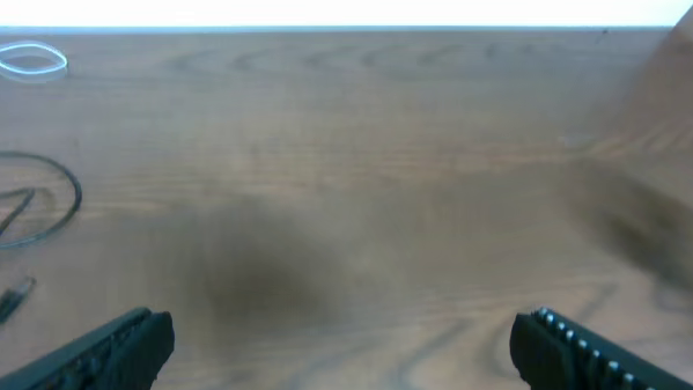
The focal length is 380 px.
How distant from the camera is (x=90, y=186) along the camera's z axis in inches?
15.88

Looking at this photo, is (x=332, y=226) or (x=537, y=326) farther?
(x=332, y=226)

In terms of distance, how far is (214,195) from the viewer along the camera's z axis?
0.420 meters

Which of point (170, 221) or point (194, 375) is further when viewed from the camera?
point (170, 221)

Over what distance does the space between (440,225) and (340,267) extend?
133 millimetres

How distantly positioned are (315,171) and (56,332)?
29.4 cm

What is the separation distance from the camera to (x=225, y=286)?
361mm

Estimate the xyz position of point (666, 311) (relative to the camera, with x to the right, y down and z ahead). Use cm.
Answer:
(36.1, 13.2, 42.0)

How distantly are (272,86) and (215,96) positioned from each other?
0.081 meters

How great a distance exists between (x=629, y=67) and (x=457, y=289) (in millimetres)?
650

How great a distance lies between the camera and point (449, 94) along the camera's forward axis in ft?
1.948

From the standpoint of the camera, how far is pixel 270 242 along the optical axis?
39.6 cm

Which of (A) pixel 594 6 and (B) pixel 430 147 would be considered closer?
(B) pixel 430 147

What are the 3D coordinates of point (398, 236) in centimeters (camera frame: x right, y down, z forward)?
(5.9, 4.7, 42.4)

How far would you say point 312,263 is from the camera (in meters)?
0.390

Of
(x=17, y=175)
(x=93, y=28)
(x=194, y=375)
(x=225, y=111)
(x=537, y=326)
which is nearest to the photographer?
(x=537, y=326)

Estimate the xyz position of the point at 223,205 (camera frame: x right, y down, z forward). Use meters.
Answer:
(-0.136, 0.011, 0.415)

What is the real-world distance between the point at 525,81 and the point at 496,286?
16.00 inches

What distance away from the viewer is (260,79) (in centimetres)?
54.7

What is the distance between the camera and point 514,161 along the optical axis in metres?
0.527

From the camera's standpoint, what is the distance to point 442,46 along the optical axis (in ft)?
2.196

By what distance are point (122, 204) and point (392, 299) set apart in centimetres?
30.1

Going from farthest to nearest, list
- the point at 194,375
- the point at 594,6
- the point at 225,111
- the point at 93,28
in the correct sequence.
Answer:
the point at 594,6
the point at 93,28
the point at 225,111
the point at 194,375
